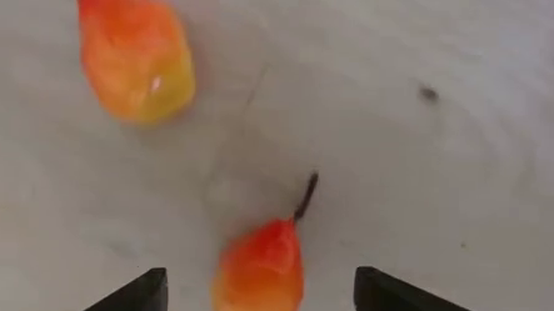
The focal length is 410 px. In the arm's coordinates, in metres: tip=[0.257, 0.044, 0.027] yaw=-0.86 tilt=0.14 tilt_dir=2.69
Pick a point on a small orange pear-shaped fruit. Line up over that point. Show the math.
Small orange pear-shaped fruit: at (260, 274)
Going straight down, the gripper lands at: (261, 255)
Gap right in the picture ~ 0.000 m
Gap up in the picture ~ -0.004 m
Picture right, in the arm's axes = (cos(yaw), sin(yaw)) = (cos(-0.86), sin(-0.86)) = (0.652, -0.758)
Picture up, in the arm's axes = (-sin(yaw), cos(yaw)) = (0.758, 0.652)
Move = gap right * picture right + gap up * picture up = 0.000 * (0.652, -0.758) + (-0.004) * (0.758, 0.652) = (-0.003, -0.003) m
Target = tip + move = (0.257, 0.044) + (-0.003, -0.003) = (0.254, 0.041) m
Length of the move = sqrt((-0.003)**2 + (-0.003)**2) = 0.004 m
Lined up before moving (within 0.02 m)? 0.004 < 0.02, so yes
